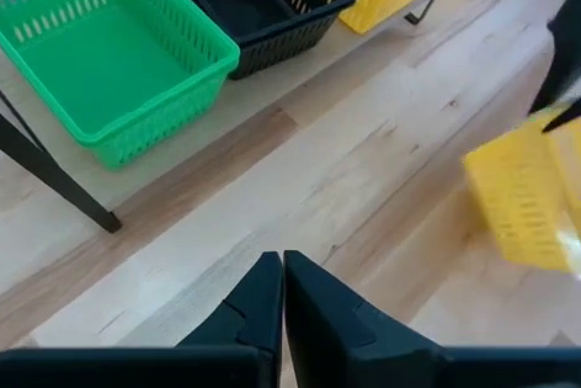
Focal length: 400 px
Lateral offset, tool tip to the yellow basket at (550, 179)?
Answer: right by 8.2in
